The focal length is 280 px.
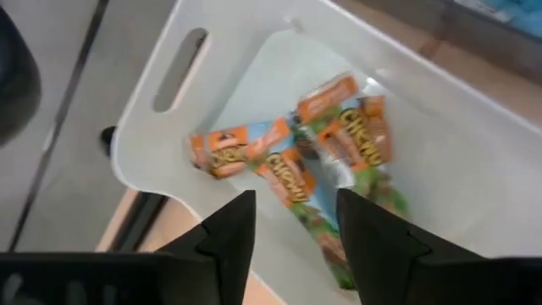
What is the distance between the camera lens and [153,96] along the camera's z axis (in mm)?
157

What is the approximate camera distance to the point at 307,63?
18.3 centimetres

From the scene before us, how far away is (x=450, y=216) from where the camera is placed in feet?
0.536

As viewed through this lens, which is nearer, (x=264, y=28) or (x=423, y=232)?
(x=423, y=232)

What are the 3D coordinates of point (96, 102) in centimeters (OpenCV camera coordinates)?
(-93.3, -27.8, 144.3)

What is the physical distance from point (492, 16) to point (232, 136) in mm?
162

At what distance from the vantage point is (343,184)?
0.158m

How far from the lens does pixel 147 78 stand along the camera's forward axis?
0.153 m

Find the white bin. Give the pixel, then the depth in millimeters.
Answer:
[161,161], 174 millimeters

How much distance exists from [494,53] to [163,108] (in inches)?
7.56

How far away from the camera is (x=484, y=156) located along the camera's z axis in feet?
0.504

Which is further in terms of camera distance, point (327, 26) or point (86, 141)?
point (86, 141)

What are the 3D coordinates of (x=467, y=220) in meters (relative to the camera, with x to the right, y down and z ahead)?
(0.115, 0.039, 0.160)

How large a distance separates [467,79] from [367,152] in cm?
7.4

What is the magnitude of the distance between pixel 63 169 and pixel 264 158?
6.221 feet

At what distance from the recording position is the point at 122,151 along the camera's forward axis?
0.537 feet

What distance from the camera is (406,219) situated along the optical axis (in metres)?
0.168

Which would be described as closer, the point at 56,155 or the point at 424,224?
the point at 424,224
